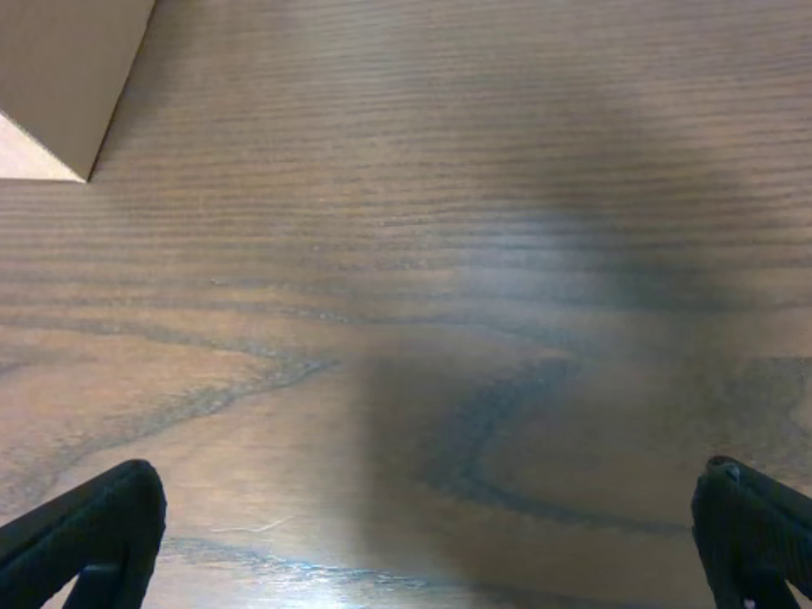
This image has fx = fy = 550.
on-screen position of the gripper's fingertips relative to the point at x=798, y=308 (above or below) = below
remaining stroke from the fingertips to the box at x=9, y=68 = 12.8 centimetres
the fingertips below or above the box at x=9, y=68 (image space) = below
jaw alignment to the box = 14.1 centimetres left, 6.7 centimetres up
